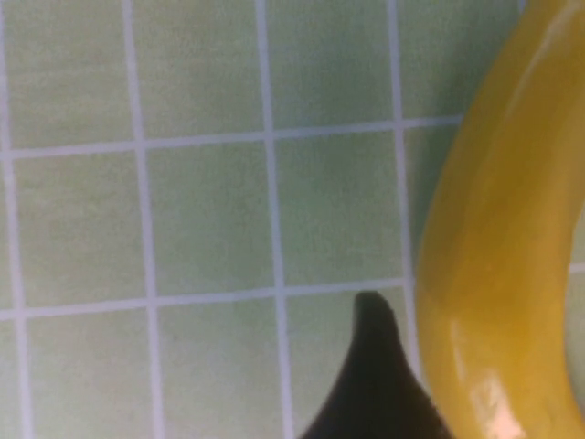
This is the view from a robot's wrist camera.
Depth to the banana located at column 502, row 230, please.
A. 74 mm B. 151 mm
B
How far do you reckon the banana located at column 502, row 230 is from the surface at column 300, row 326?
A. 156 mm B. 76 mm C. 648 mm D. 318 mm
B
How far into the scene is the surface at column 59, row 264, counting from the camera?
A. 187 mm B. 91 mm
A
